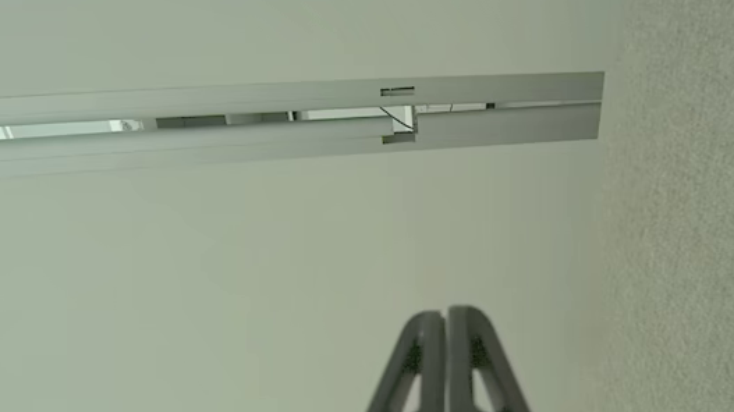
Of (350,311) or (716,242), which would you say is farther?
(350,311)

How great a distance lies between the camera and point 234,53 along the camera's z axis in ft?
2.373

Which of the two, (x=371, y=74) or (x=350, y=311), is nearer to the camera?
(x=371, y=74)

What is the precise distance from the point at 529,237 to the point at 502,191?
0.072 meters

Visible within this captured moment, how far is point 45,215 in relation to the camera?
791 millimetres

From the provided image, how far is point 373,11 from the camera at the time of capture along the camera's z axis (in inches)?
27.57

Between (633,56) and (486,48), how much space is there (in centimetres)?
37.3

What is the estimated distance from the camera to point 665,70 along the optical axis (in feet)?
0.998

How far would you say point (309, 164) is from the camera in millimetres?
769

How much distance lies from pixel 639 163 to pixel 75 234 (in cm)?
66.1

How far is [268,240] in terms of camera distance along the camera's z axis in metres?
0.810

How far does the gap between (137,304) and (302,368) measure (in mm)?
220

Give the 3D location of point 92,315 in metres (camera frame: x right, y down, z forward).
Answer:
(-0.332, 0.134, 0.851)

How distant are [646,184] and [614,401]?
0.415ft

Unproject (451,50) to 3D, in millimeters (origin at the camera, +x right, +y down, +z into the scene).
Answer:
(88, -157, 714)

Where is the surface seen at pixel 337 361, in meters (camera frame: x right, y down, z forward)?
(-0.038, 0.203, 0.887)

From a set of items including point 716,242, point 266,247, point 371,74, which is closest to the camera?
point 716,242

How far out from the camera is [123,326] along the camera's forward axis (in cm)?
85.7

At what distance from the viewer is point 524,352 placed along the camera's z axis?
87.6 cm

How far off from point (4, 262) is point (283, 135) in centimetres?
36.0

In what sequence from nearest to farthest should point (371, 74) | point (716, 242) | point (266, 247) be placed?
point (716, 242)
point (371, 74)
point (266, 247)

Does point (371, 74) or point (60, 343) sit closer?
point (371, 74)

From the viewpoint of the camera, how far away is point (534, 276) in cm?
82.8
